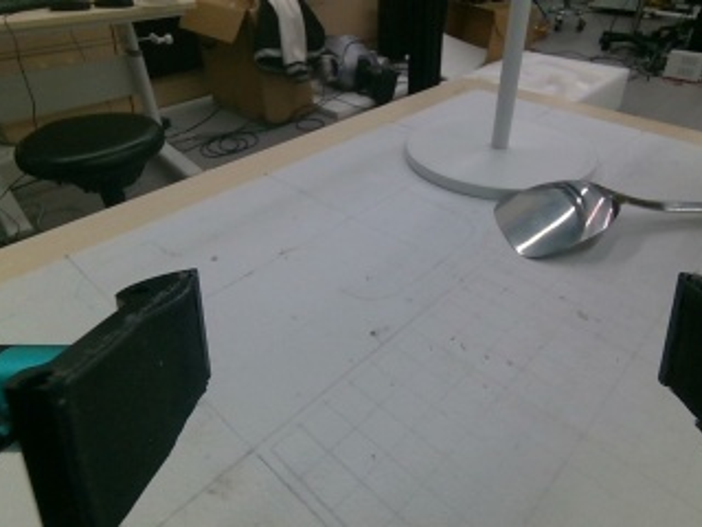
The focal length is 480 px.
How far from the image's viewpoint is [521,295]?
0.343 meters

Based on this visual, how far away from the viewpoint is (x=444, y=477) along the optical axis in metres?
0.237

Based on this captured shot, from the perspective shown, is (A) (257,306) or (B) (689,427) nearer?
(B) (689,427)

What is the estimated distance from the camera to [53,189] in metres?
1.862

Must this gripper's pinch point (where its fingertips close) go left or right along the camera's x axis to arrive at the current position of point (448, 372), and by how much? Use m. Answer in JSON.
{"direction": "right", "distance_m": 0.043}

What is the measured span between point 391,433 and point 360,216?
0.227 meters

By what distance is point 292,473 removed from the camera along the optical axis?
0.245 meters

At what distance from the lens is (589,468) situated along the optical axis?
0.773 ft

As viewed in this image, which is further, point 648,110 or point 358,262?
point 648,110

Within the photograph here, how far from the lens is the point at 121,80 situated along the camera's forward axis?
1.909m

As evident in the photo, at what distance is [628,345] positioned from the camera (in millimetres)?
299

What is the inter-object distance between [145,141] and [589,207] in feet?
3.462

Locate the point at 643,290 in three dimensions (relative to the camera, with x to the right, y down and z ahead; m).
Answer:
(0.220, 0.021, 0.341)

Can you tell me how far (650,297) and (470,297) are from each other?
134 mm

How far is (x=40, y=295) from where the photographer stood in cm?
36.9

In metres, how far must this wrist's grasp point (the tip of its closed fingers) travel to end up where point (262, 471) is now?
0.178

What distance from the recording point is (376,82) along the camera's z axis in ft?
8.069

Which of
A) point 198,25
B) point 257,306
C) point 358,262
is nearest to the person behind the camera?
point 257,306

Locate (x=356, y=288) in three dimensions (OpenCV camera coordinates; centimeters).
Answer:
(0.5, 1.9, 35.8)

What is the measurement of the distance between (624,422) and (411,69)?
1.491 m

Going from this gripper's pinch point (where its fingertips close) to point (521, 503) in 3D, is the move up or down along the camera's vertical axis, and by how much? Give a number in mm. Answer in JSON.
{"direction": "down", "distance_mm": 109}

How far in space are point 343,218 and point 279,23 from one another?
6.235ft

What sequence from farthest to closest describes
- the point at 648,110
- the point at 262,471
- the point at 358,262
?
the point at 648,110, the point at 358,262, the point at 262,471

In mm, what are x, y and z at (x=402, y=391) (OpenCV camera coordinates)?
(31, 76, 281)

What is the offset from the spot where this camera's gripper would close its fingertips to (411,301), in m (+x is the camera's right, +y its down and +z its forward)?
(0.026, 0.020, 0.232)

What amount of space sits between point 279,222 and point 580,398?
28.5 cm

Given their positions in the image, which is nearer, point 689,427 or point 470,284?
point 689,427
